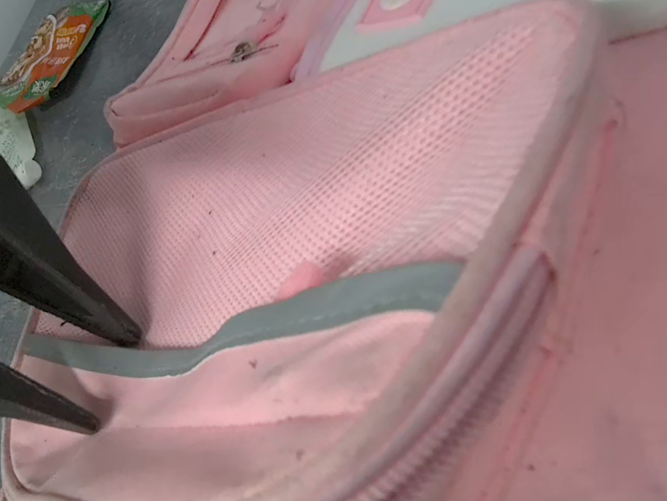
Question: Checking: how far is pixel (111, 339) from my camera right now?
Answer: 17.8 cm

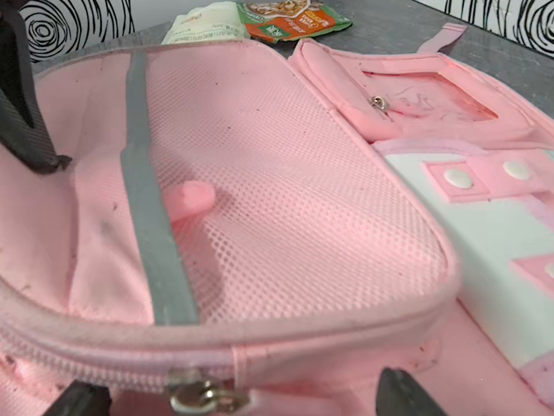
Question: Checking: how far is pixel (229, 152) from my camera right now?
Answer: 17.1 cm

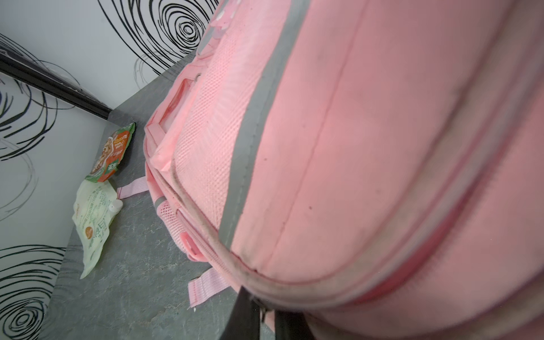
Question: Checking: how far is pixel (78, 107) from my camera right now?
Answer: 60.0 cm

